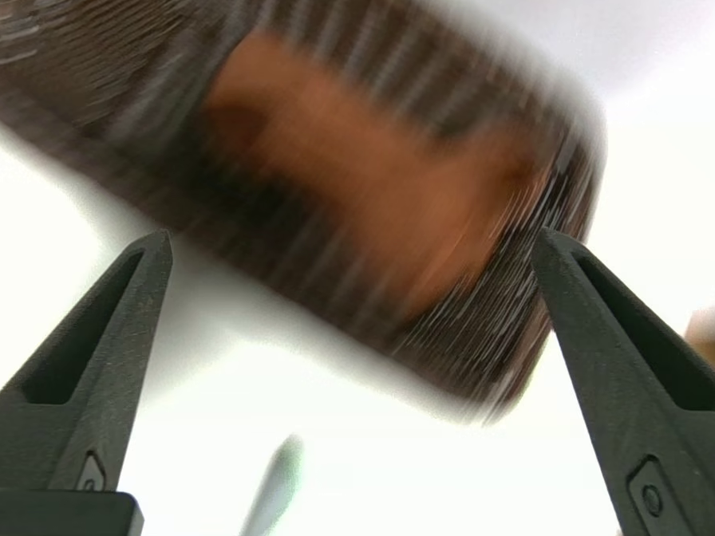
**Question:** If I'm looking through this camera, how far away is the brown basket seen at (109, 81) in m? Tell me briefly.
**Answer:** The brown basket seen at (109, 81) sits about 0.309 m away.

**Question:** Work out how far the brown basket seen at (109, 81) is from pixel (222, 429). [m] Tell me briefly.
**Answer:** It comes to 0.226 m.

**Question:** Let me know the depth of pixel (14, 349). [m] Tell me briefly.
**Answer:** I'd say 0.276 m.

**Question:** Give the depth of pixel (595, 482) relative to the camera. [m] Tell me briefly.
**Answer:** Maybe 0.397 m.

